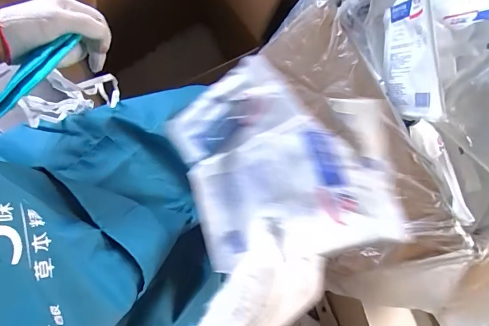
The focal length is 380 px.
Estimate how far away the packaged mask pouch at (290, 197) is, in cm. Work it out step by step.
Edge pixels: (197, 206), (390, 171)
Actual size ≈ 19.2 cm
Size in pixels = √((390 − 197)² + (206 − 171)²) = 196 px
Depth = focal length × actual size ÷ size in pixels = 380 × 19.2 ÷ 196 = 37.2 cm
